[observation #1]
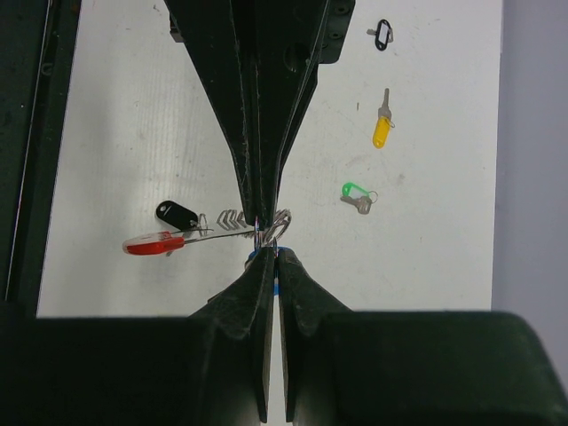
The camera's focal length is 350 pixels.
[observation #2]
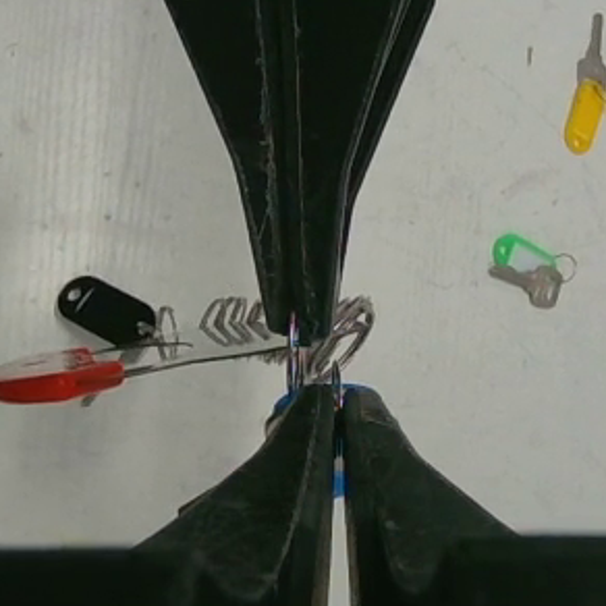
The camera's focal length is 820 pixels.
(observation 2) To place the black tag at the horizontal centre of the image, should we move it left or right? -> right
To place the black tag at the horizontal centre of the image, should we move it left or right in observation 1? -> right
